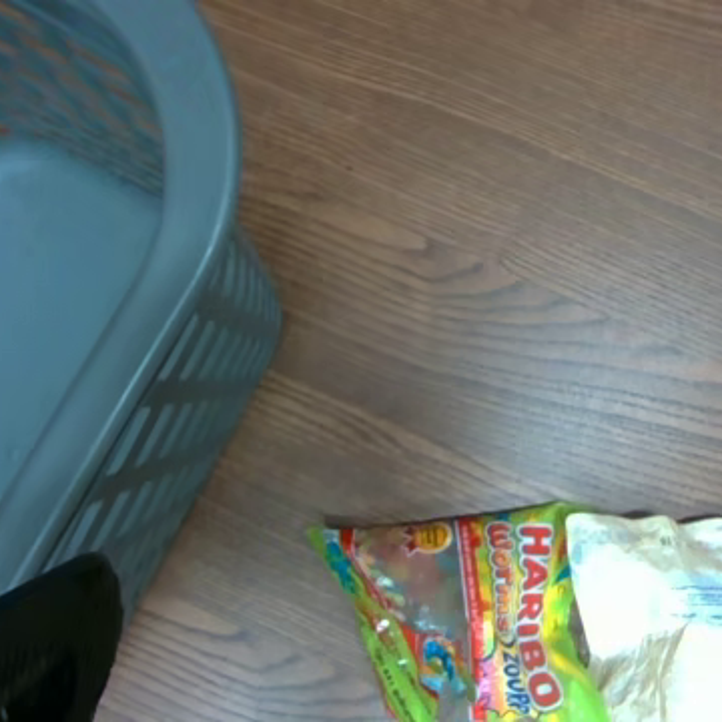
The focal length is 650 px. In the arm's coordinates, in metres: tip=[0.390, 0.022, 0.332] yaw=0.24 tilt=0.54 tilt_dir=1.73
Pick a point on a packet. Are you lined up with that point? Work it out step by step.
Packet: at (458, 582)
Where the gripper would land: (431, 454)
Error right in the picture ≈ 0.016 m
Error up in the picture ≈ -0.073 m
Picture right, in the arm's axes = (cos(yaw), sin(yaw)) = (cos(0.24), sin(0.24)) = (0.971, 0.238)
Picture up, in the arm's axes = (-sin(yaw), cos(yaw)) = (-0.238, 0.971)
Move = error right * picture right + error up * picture up = 0.016 * (0.971, 0.238) + (-0.073) * (-0.238, 0.971) = (0.033, -0.067) m
New position = tip + move = (0.390, 0.022) + (0.033, -0.067) = (0.423, -0.045) m
Length of the move = sqrt(0.033^2 + (-0.067)^2) = 0.075 m
Lined up (within 0.02 m)? 0.075 >= 0.02, so no
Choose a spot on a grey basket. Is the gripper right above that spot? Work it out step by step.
Grey basket: at (47, 317)
Where the gripper would land: (431, 454)
Error right in the picture ≈ -0.258 m
Error up in the picture ≈ 0.088 m
Picture right, in the arm's axes = (cos(yaw), sin(yaw)) = (cos(0.24), sin(0.24)) = (0.971, 0.238)
Picture up, in the arm's axes = (-sin(yaw), cos(yaw)) = (-0.238, 0.971)
Move = error right * picture right + error up * picture up = -0.258 * (0.971, 0.238) + 0.088 * (-0.238, 0.971) = (-0.271, 0.024) m
New position = tip + move = (0.390, 0.022) + (-0.271, 0.024) = (0.119, 0.046) m
Length of the move = sqrt((-0.271)^2 + 0.024^2) = 0.272 m
Lined up (within 0.02 m)? 0.272 >= 0.02, so no
